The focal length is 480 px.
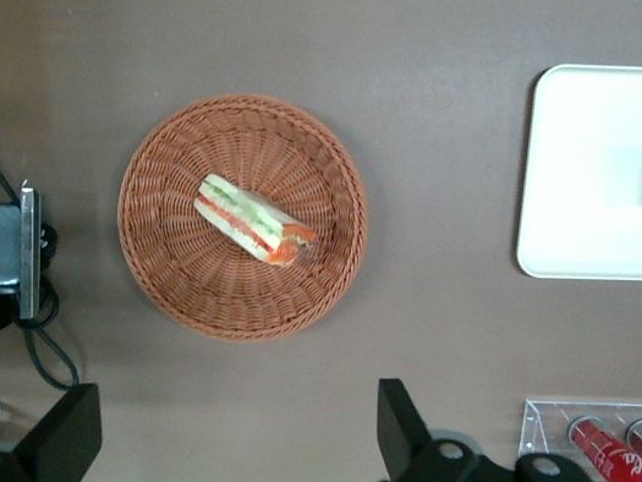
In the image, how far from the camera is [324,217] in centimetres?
59.6

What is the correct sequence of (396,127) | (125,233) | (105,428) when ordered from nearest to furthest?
1. (125,233)
2. (396,127)
3. (105,428)

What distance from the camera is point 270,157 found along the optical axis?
1.891 feet

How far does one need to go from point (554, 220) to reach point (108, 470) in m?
0.708

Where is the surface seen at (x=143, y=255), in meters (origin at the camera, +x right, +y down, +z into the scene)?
(-0.216, 0.017, 0.570)

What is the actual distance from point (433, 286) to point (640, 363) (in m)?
0.310

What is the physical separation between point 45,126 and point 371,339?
1.645ft

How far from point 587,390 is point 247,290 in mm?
490

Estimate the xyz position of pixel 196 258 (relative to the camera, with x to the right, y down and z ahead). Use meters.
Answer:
(-0.160, 0.022, 0.604)

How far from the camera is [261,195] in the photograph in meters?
0.567

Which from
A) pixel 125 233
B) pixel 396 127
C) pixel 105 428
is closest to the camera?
pixel 125 233

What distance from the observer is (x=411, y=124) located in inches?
23.20

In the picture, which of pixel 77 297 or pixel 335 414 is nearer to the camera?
pixel 77 297

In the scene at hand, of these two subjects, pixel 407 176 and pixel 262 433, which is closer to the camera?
pixel 407 176

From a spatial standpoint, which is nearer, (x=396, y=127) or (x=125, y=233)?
(x=125, y=233)

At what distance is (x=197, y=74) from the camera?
56.8 cm

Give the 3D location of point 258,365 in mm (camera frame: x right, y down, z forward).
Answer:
(-86, 170, 652)

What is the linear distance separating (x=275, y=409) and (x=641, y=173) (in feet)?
1.875

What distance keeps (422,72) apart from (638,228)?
0.347m

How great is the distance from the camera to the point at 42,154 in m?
0.583

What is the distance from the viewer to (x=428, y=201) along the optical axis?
24.05 inches

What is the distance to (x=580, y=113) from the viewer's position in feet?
1.937

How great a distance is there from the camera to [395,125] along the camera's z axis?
1.933ft
